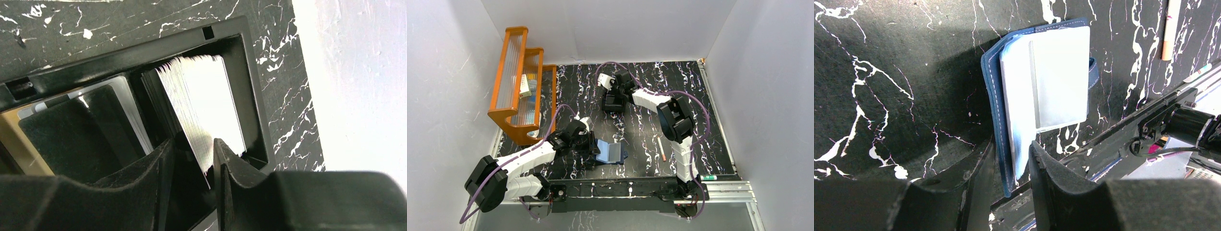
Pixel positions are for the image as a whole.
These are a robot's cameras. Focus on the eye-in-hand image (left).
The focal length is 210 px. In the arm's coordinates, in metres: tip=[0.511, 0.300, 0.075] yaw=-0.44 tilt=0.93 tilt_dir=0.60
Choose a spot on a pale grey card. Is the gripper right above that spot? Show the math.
Pale grey card: at (132, 113)
Spot straight below the gripper: (184, 139)
Offset right in the image ≈ -0.030 m
Offset up in the image ≈ 0.019 m
Image right, in the arm's axes = (cos(yaw), sin(yaw)) = (cos(-0.44), sin(-0.44)) = (0.905, -0.426)
Image up, in the arm's axes = (-sin(yaw), cos(yaw)) = (0.426, 0.905)
Move = offset right × image right + offset up × image up = -0.030 × (0.905, -0.426) + 0.019 × (0.426, 0.905) = (-0.019, 0.030) m
New position = tip + move = (0.511, 0.300) + (-0.019, 0.030) = (0.492, 0.330) m
Distance to move = √((-0.019)² + 0.030²) = 0.036 m
Lined up (within 0.02 m)? 0.036 ≥ 0.02, so no
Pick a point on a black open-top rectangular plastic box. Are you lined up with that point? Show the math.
Black open-top rectangular plastic box: at (240, 49)
Spot straight below the gripper: (184, 139)
Offset right in the image ≈ 0.052 m
Offset up in the image ≈ 0.072 m
Image right, in the arm's axes = (cos(yaw), sin(yaw)) = (cos(-0.44), sin(-0.44)) = (0.905, -0.426)
Image up, in the arm's axes = (-sin(yaw), cos(yaw)) = (0.426, 0.905)
Move = offset right × image right + offset up × image up = 0.052 × (0.905, -0.426) + 0.072 × (0.426, 0.905) = (0.078, 0.043) m
New position = tip + move = (0.511, 0.300) + (0.078, 0.043) = (0.589, 0.343) m
Distance to move = √(0.078² + 0.043²) = 0.089 m
Lined up (within 0.02 m)? 0.089 ≥ 0.02, so no
